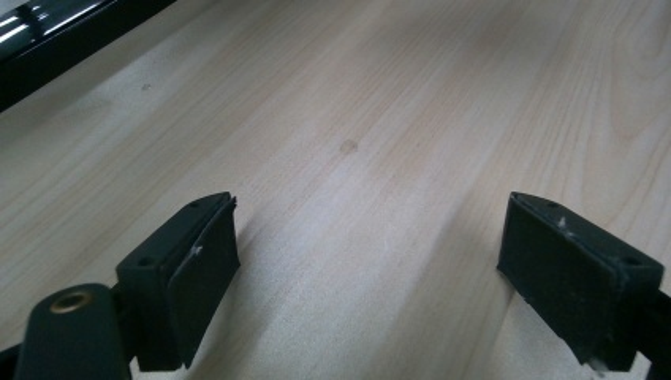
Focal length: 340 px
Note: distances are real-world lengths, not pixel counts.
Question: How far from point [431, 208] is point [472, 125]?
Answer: about 1.5in

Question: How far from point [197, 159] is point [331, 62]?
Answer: about 2.6in

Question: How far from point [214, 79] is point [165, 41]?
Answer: about 1.3in

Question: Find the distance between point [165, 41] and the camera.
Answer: about 5.8in

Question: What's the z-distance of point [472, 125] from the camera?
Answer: about 5.0in

